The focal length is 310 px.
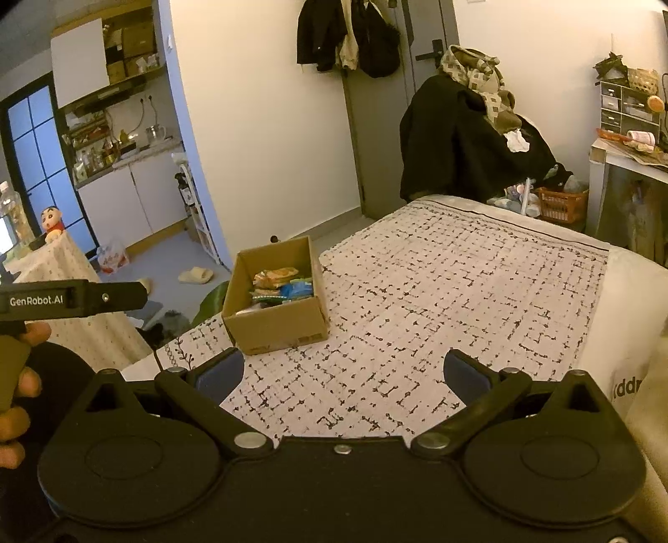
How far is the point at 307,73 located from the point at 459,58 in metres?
0.959

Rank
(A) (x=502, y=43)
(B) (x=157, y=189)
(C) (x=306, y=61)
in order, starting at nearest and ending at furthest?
1. (A) (x=502, y=43)
2. (C) (x=306, y=61)
3. (B) (x=157, y=189)

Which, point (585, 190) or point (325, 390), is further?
point (585, 190)

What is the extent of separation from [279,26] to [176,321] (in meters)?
1.611

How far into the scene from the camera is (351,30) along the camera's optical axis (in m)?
1.189

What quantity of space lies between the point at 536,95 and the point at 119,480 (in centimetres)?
135.8

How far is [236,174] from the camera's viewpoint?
143.9cm

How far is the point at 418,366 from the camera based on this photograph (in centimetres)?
42.1

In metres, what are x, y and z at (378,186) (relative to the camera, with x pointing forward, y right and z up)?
(1.848, 0.217, 0.541)

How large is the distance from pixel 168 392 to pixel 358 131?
1.910 meters

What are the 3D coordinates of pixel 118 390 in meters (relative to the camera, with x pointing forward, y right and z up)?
(0.064, -0.060, -0.031)

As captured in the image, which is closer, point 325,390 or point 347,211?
point 325,390

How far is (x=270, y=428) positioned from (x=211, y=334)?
0.831 ft

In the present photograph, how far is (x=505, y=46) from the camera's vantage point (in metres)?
0.852

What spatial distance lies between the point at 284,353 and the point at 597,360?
502mm

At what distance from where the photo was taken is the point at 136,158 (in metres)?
1.990

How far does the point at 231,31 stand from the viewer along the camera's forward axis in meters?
1.100

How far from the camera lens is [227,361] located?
107mm

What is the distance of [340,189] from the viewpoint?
1.891 m

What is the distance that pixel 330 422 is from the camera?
0.373 metres

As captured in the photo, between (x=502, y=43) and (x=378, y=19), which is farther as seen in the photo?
(x=378, y=19)

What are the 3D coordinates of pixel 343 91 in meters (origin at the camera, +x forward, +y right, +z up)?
(1.635, 0.003, 1.098)

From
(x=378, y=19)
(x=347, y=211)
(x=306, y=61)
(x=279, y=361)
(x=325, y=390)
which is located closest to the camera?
(x=325, y=390)
